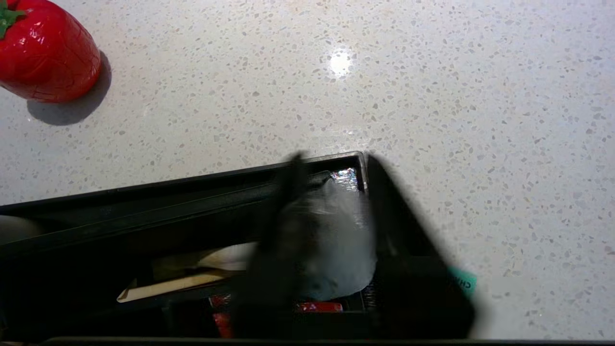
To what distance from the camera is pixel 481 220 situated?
0.212 metres

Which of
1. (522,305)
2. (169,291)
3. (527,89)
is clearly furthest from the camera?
(527,89)

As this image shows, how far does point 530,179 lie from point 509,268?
6.3 centimetres

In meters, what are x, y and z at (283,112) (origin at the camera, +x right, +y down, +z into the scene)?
(-0.021, -0.053, 0.250)

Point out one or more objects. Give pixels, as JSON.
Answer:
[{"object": "tea bag", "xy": [336, 240]}]

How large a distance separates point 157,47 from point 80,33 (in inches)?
2.26

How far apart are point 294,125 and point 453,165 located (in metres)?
0.120

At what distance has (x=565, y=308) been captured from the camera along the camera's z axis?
19.4cm

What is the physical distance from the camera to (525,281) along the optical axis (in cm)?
20.1

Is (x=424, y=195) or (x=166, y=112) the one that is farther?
(x=166, y=112)

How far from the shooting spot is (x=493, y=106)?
229 mm

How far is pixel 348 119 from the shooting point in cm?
24.2

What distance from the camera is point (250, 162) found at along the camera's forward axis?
242mm

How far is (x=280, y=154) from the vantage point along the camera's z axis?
0.241 m

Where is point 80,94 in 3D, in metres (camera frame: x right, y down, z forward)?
(-0.192, -0.071, 0.260)

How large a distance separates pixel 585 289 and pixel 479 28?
197 millimetres

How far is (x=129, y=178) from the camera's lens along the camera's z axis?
0.814ft

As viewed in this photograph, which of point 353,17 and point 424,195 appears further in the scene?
point 353,17
